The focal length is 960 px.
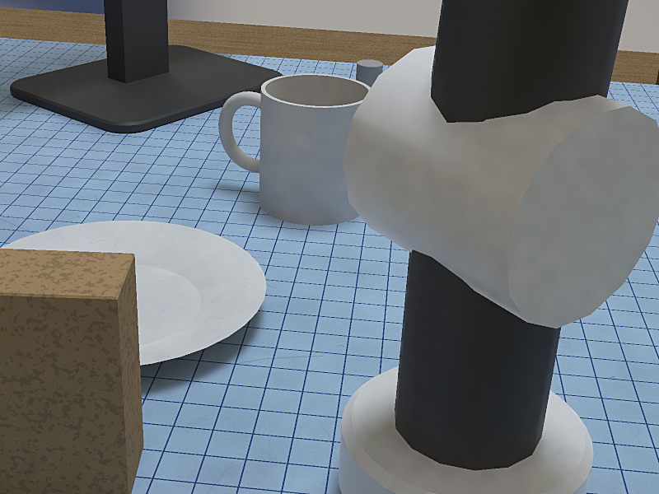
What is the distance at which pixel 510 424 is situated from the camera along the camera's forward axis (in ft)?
1.229

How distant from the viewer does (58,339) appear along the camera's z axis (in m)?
0.370

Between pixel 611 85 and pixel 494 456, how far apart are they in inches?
28.00

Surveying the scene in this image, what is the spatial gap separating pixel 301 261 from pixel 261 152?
0.096 metres

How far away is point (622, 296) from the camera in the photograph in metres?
0.591

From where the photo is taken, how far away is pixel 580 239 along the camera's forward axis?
0.329m

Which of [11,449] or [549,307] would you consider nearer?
[549,307]

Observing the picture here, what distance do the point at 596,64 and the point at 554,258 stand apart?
6.6cm

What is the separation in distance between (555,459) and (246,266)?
0.241 m

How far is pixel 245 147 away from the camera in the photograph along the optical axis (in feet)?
2.593

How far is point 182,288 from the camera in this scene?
56.6 centimetres

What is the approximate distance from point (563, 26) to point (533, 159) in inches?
1.72

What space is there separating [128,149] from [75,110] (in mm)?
85

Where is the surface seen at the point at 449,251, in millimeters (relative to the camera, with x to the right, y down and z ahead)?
(42, 2, 335)

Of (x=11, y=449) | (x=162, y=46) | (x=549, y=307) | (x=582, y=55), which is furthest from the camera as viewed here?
(x=162, y=46)

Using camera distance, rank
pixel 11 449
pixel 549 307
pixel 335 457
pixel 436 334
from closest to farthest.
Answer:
1. pixel 549 307
2. pixel 436 334
3. pixel 11 449
4. pixel 335 457

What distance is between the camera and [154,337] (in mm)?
517

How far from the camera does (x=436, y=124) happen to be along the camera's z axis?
335 mm

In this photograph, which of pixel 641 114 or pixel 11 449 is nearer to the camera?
pixel 641 114

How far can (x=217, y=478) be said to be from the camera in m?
0.423

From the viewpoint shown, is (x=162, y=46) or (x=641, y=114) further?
(x=162, y=46)

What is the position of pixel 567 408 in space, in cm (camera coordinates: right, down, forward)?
(10.4, 7.1, 42.2)

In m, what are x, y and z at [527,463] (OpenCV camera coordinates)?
(0.080, 0.087, 0.387)
